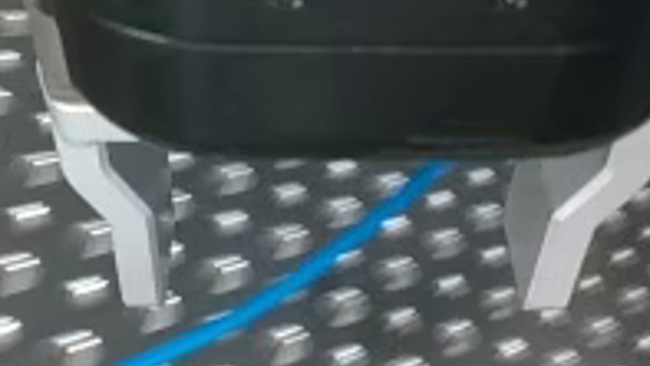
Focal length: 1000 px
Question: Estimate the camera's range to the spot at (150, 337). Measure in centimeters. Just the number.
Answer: 18.7

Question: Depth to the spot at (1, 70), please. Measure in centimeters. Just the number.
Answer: 21.8

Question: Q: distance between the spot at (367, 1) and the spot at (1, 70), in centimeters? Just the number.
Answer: 15.8

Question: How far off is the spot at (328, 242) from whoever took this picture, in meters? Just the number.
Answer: 0.228

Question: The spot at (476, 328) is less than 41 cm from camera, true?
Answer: yes

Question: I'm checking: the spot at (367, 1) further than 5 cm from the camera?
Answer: yes

